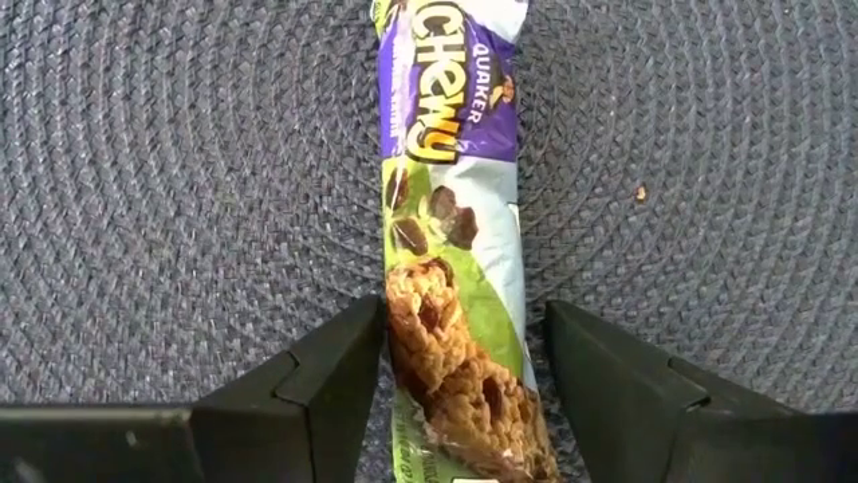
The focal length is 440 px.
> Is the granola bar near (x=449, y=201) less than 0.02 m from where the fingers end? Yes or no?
No
